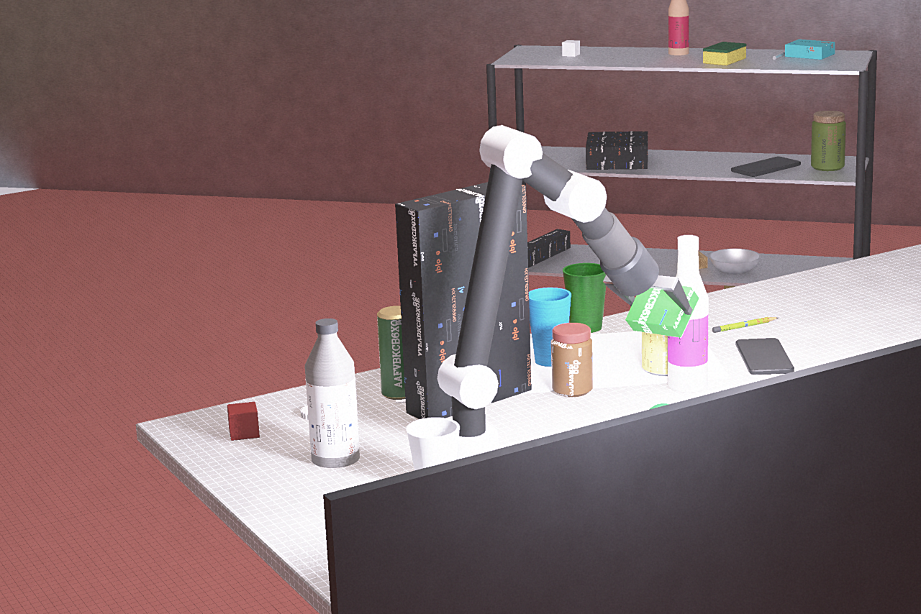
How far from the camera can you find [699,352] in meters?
2.64

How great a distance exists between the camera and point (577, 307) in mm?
2916

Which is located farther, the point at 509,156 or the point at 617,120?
the point at 617,120

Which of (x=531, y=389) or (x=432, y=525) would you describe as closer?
(x=432, y=525)

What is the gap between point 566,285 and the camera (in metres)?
2.92

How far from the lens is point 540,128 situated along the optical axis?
6282 millimetres

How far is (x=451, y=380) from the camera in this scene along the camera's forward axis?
2.42 meters

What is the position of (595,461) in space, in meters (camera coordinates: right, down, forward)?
(0.163, 0.187, 2.154)

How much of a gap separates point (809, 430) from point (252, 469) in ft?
2.48

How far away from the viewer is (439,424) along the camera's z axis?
2392 mm

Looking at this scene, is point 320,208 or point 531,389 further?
point 320,208

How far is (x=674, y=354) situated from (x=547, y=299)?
252mm

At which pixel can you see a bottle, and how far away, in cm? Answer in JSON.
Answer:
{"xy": [332, 400], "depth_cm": 241.7}

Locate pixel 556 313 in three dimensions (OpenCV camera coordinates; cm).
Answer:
(14.8, 0.9, 275.0)

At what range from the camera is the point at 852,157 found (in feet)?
13.13

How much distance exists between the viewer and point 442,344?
2.56m

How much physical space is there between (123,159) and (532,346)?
13.857 ft

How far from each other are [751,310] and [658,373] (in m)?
0.35

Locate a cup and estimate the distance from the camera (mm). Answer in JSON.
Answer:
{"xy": [545, 318], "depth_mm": 2753}
